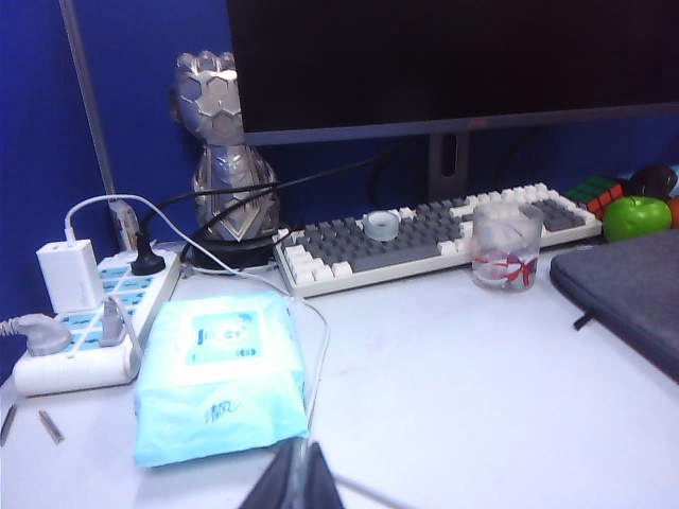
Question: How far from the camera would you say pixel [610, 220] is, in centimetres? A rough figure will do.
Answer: 64cm.

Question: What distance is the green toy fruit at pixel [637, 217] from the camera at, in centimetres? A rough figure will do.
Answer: 62cm.

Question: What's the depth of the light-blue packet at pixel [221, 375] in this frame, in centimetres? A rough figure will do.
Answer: 36cm.

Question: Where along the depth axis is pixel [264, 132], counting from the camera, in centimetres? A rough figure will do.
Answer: 60cm.

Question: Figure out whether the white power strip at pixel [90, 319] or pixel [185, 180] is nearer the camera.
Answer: The white power strip at pixel [90, 319].

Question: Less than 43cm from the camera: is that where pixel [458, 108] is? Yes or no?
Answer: No.

